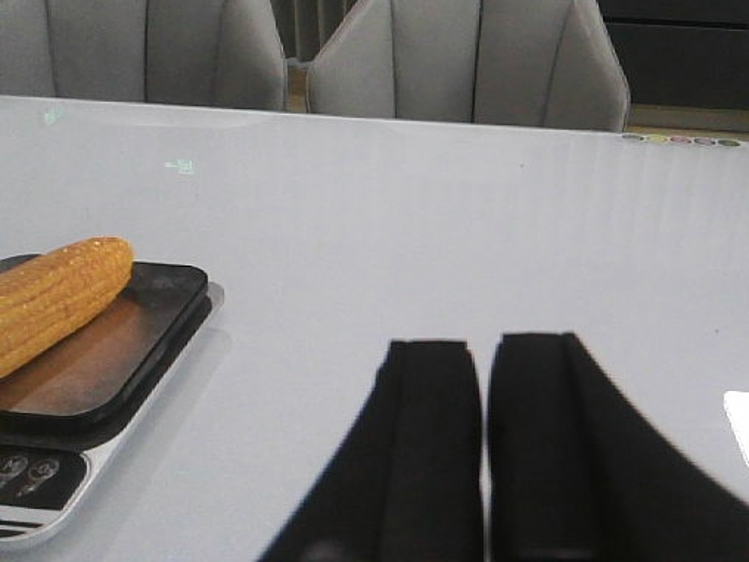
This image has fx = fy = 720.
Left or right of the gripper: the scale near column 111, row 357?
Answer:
left
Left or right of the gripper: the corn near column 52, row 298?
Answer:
left
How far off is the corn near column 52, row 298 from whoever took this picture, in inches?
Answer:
14.3
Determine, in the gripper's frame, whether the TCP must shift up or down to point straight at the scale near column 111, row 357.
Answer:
down
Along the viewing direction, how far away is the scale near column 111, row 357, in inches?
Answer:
14.5
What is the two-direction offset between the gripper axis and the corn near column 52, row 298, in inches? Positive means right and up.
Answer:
[-8.3, -4.2]
